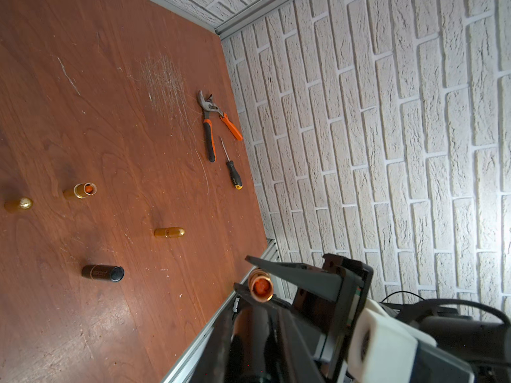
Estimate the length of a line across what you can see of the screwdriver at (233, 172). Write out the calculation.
Physical size ≈ 14.0 cm
Edges: (222, 144), (240, 189)
Size in pixels = √((240 - 222)² + (189 - 144)²) = 48 px
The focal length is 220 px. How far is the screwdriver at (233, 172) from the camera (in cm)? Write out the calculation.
Distance = focal length × physical size / size in pixels = 220 × 14.0 / 48 = 64.2 cm
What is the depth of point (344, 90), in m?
0.646
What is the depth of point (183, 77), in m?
0.552
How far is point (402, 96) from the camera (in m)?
0.588
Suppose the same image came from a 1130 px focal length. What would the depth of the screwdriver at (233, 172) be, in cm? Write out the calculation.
Distance = focal length × physical size / size in pixels = 1130 × 14.0 / 48 = 329.6 cm
